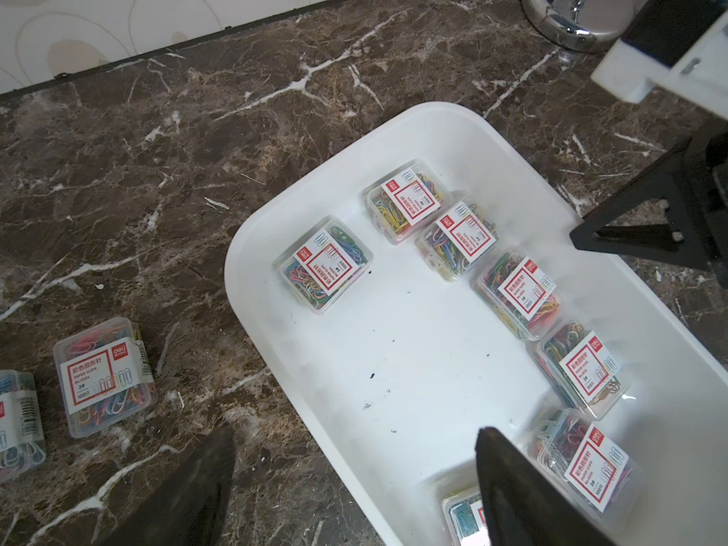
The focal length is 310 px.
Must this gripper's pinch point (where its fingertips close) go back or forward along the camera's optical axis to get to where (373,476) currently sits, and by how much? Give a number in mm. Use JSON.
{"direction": "forward", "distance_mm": 141}

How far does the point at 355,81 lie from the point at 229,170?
0.175 meters

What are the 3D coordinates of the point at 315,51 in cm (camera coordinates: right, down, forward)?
(-5.7, -24.6, 35.9)

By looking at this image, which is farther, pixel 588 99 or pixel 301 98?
pixel 588 99

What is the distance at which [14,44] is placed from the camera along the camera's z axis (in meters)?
0.295

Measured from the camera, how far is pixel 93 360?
0.719ft

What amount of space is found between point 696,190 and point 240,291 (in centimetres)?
27.0

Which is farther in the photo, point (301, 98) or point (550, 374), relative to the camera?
point (301, 98)

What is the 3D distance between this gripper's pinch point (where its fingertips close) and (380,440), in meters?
0.171

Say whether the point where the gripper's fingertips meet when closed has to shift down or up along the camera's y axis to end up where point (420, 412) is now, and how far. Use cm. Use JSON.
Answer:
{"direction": "down", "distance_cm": 5.9}

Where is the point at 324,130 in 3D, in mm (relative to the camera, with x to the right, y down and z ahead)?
(-44, -144, 329)

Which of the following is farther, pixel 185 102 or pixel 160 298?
pixel 185 102

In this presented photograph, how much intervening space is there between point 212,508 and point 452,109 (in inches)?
11.55

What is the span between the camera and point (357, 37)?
0.373m

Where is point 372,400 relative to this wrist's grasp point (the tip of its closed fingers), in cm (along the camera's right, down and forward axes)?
(1.0, 4.9, 16.0)

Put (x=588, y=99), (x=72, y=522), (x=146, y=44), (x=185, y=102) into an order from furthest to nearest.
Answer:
(x=588, y=99) > (x=146, y=44) > (x=185, y=102) > (x=72, y=522)

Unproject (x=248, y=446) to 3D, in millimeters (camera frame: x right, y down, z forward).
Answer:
(-91, 128, 238)

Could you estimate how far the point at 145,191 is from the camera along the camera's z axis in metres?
0.286

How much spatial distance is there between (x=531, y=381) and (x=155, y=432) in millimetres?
314

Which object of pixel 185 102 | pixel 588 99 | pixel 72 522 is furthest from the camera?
pixel 588 99

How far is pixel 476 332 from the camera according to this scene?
0.282 m

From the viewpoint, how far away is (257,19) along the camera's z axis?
380mm

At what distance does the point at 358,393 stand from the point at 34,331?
271mm

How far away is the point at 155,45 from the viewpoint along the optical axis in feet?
1.165

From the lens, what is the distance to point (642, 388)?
265 mm

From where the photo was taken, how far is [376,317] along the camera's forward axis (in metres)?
0.275

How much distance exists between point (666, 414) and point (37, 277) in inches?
21.01
